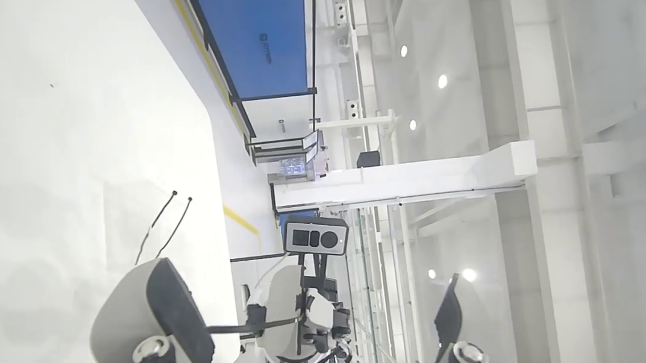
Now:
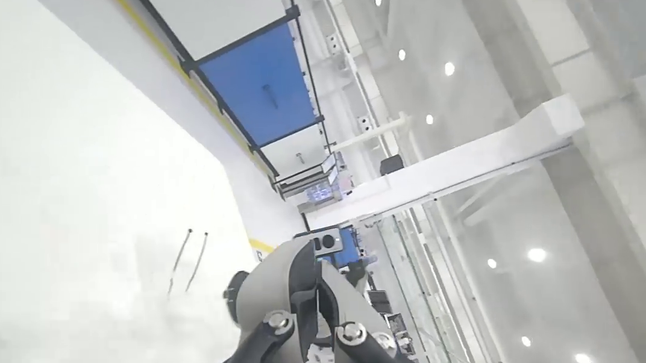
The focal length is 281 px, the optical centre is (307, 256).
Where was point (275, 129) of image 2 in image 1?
[263, 87]
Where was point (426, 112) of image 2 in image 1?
[412, 117]
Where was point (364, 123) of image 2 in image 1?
[352, 108]
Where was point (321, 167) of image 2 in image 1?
[301, 142]
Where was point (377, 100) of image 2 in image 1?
[370, 89]
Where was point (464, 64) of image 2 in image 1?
[456, 82]
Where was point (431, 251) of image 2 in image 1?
[384, 250]
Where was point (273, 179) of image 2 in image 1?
[248, 139]
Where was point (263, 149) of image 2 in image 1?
[245, 104]
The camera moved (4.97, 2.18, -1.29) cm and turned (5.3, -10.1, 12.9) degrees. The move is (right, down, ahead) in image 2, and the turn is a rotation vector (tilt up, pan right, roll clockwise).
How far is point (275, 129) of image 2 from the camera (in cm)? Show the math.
Match in image 1: (263, 87)
Lens distortion: small
Without the rotation = (263, 87) rotated by (-5.3, 10.1, -12.9) degrees = (282, 131)
Disparity in x = 282 - 275 = 7 px, too small to triangulate
Depth ≈ 313.3 cm
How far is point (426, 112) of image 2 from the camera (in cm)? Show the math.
Match in image 1: (412, 117)
Lens distortion: small
Without the rotation = (412, 117) rotated by (-5.3, 10.1, -12.9) degrees = (433, 113)
Disparity in x = 433 - 426 = 7 px, too small to triangulate
Depth ≈ 398.6 cm
